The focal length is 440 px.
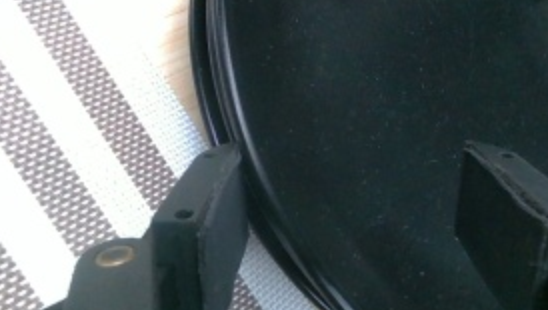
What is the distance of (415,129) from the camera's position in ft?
0.519

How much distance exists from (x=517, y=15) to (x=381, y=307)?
165mm

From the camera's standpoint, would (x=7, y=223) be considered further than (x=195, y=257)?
Yes

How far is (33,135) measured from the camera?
0.121 meters

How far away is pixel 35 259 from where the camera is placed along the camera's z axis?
0.375 feet

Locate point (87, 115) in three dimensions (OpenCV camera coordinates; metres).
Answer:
(-0.053, -0.011, 0.129)

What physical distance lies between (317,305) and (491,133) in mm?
116

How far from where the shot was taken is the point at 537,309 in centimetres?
6.7

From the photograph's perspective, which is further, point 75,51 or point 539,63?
point 539,63

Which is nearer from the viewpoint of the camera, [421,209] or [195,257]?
[195,257]

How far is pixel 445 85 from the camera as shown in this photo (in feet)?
0.576

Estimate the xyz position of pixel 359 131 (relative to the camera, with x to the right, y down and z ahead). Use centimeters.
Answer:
(2.7, -0.8, 13.8)

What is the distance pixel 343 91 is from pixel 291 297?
6.9 centimetres

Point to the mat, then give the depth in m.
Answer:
(7, 119), 0.119 m

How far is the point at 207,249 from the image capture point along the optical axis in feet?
0.225

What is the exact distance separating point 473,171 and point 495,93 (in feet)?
0.397

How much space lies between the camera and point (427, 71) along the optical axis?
0.172 m

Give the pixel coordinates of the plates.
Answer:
(407,67)

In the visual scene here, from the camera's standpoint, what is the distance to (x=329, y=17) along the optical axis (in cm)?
14.6
